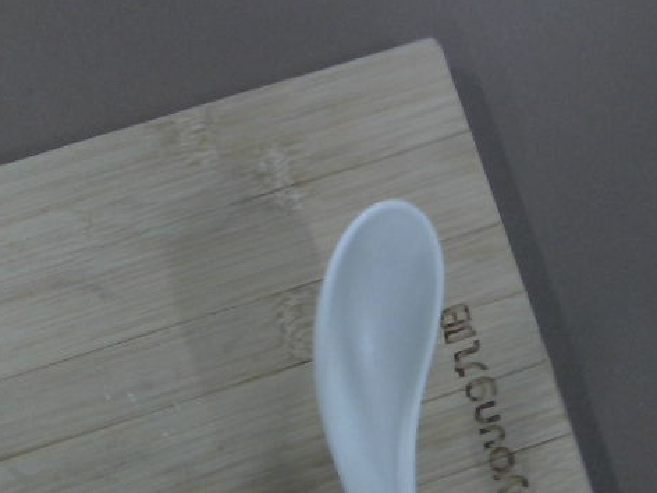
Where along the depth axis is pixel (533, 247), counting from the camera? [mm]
The depth is 217 mm.

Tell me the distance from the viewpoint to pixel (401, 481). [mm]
The depth is 152 mm.

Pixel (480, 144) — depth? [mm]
Approximately 222 mm.

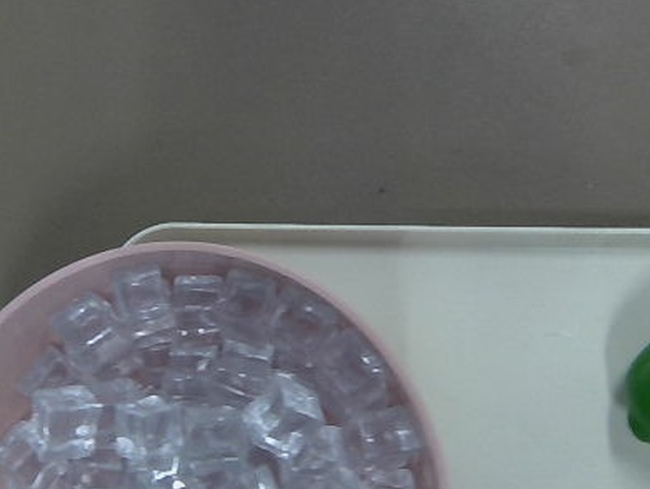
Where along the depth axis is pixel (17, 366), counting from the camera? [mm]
The depth is 322 mm.

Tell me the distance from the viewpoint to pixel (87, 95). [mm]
The depth is 400 mm.

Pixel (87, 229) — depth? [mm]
Approximately 397 mm.

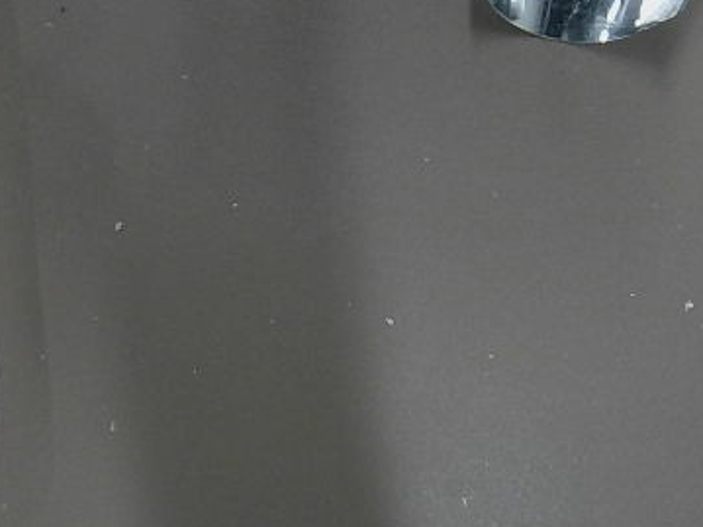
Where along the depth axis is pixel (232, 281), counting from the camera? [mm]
The depth is 329 mm.

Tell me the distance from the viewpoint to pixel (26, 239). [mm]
The depth is 334 mm.

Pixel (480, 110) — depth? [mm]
Approximately 313 mm.

